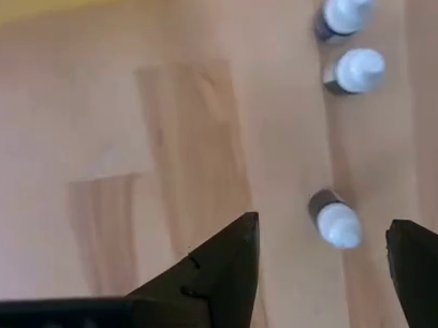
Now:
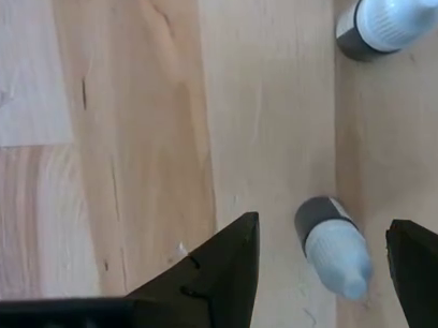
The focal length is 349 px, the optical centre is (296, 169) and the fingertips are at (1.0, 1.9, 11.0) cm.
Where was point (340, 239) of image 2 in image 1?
[339, 215]
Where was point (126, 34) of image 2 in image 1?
[185, 96]
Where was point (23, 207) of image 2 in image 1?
[123, 217]
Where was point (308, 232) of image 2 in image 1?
[317, 214]
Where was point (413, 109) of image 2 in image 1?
[382, 123]
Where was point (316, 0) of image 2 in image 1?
[308, 59]
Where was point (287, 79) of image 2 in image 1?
[293, 112]
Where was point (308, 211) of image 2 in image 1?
[316, 201]
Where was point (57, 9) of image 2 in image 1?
[141, 85]
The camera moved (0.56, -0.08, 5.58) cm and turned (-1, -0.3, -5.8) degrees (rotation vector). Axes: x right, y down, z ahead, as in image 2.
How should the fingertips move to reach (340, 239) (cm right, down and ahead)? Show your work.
Match in image 1: (339, 215)
Lens distortion: small
With the camera's turn undone = (339, 215) rotated by (1, 0.3, 5.8) degrees = (336, 213)
Shift in y = 213 − 239 = -26 px
Pixels from centre = 213 − 169 = 44 px
Depth = (focal length × move down − pixels from centre × move ahead) / shift = (349 × (-0.08) − 44 × 5.58) / (-26) = (-27.92 − 245.52) / (-26) = -273.44 / (-26) = 10.5 cm
Right of the camera = (x − centre x) × depth / focal length = (340 − 296) × 10.5 / 349 = 1.3 cm
Down from the camera = (y − centre y) × depth / focal length = (239 − 169) × 10.5 / 349 = 2.1 cm
From the fingertips = (right, down, depth) − fingertips = (1.3, 2.1, 10.5) − (1.0, 1.9, 11.0) = (0.3, 0.2, -0.5) cm
Between the fingers? yes
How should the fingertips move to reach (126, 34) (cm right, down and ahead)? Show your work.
Match in image 1: (185, 96)
Lens distortion: small
With the camera's turn undone = (185, 96) rotated by (1, 0.3, 5.8) degrees = (195, 79)
Shift in x = 195 − 126 = 69 px
Pixels from centre = 195 − 296 = -101 px
Depth = (focal length × move right − pixels from centre × move ahead) / shift = (349 × 0.56 − (-101) × 5.58) / 69 = (195.44 − (-563.58)) / 69 = 759.02 / 69 = 11.0 cm
Right of the camera = (x − centre x) × depth / focal length = (126 − 296) × 11.0 / 349 = -5.4 cm
Down from the camera = (y − centre y) × depth / focal length = (34 − 169) × 11.0 / 349 = -4.3 cm
From the fingertips = (right, down, depth) − fingertips = (-5.4, -4.3, 11.0) − (1.0, 1.9, 11.0) = (-6.4, -6.2, 0.0) cm
Between the fingers? no
